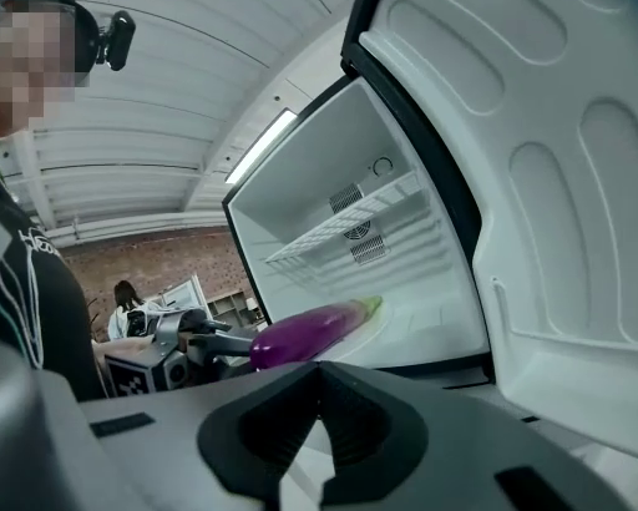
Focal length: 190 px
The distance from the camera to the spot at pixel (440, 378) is 217 millimetres.
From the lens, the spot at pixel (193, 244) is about 2735 millimetres away.
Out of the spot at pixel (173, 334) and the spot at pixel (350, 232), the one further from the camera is the spot at pixel (350, 232).
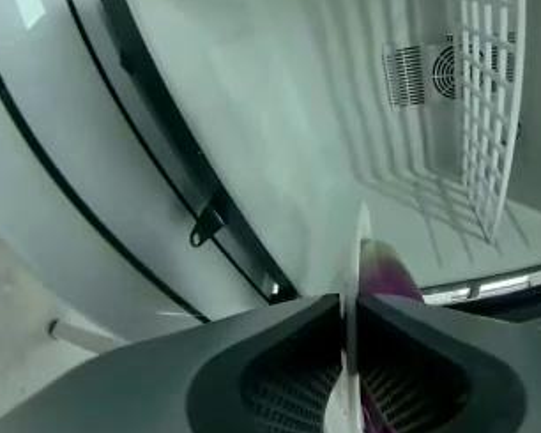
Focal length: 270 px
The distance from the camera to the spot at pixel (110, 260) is 190 millimetres.
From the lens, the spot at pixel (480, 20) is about 155 millimetres away.
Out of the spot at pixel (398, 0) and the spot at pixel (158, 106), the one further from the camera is the spot at pixel (398, 0).
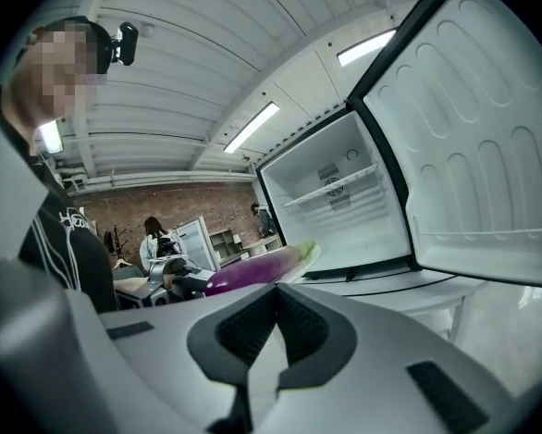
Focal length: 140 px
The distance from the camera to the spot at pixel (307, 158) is 502 millimetres.
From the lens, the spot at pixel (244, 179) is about 3892 millimetres away.
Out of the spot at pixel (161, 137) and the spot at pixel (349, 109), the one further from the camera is the spot at pixel (161, 137).
